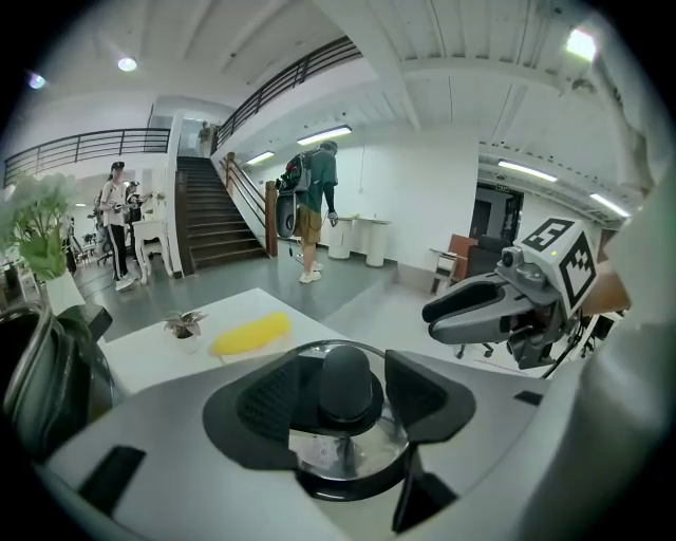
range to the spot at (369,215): 2.83 meters
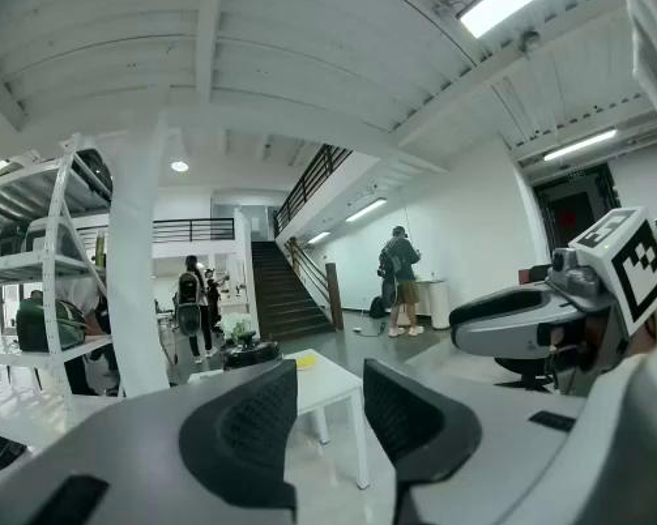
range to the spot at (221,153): 6.28 meters
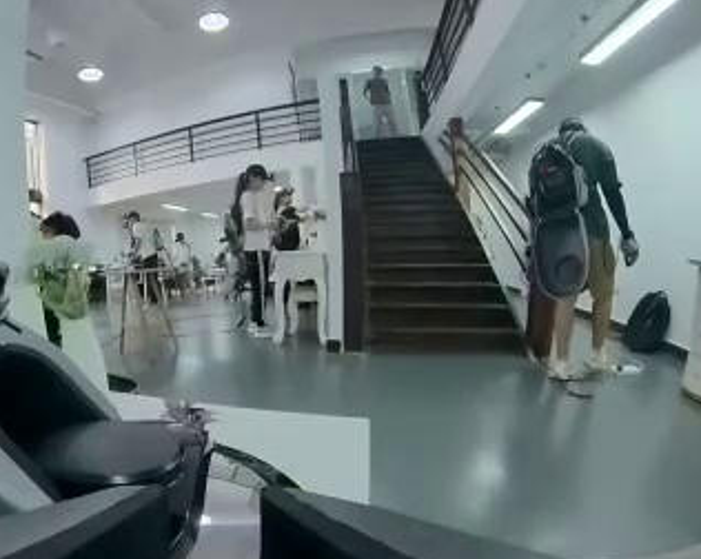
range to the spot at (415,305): 2.94 meters
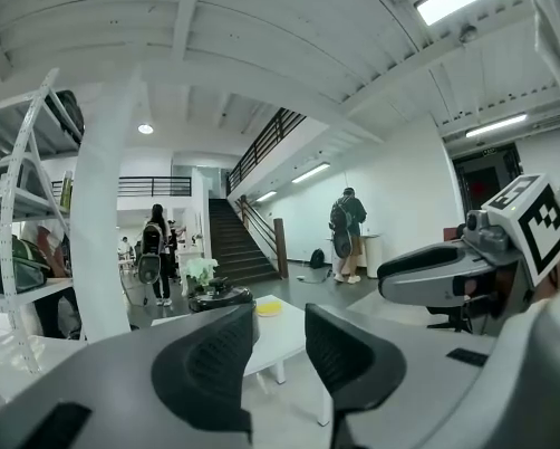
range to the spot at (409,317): 1.60 meters
